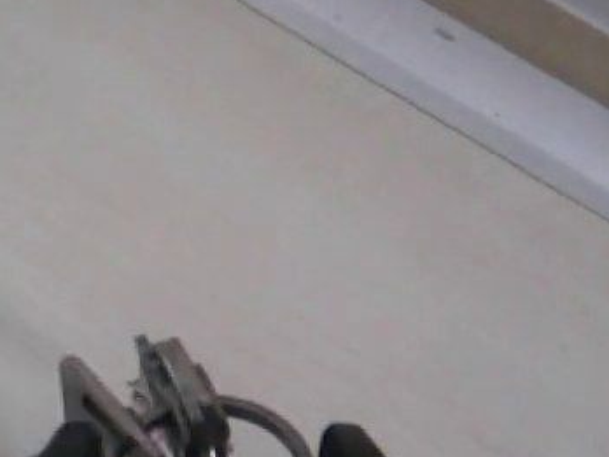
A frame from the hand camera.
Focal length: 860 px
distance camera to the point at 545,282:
22.6 centimeters
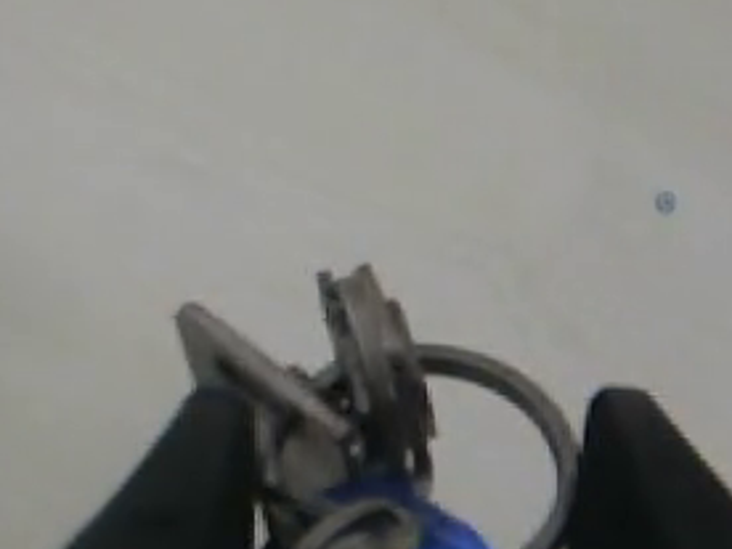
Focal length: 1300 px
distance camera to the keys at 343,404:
11.5 centimeters
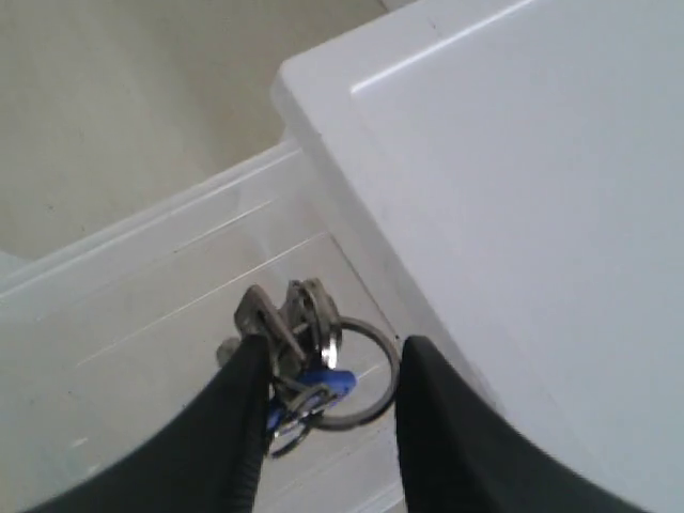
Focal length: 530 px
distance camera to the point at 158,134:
39.8 centimeters
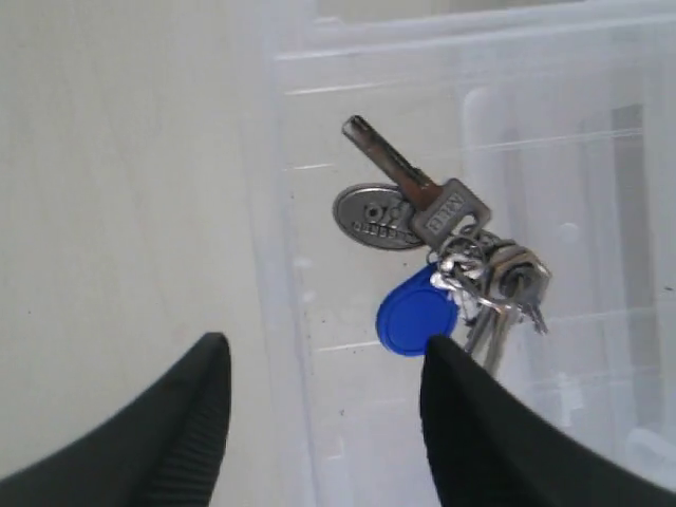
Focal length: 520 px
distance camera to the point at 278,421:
33.0 centimeters
